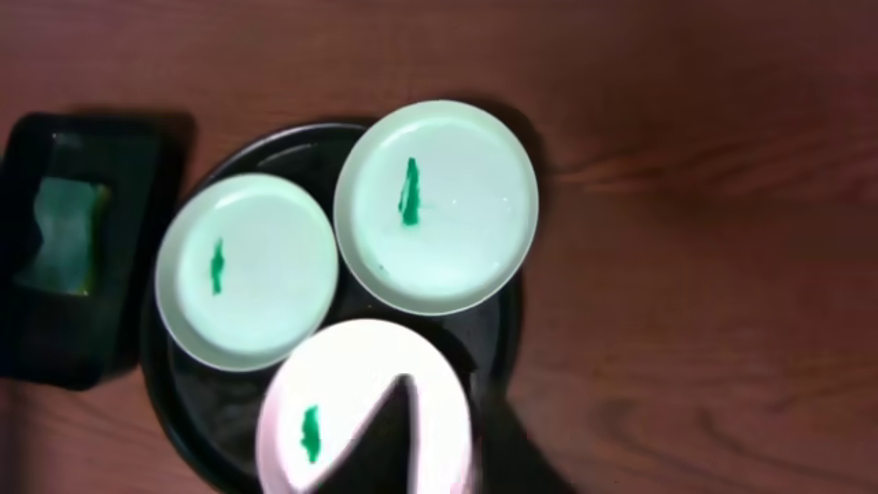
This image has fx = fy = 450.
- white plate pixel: (343, 412)
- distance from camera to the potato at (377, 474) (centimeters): can't see any potato
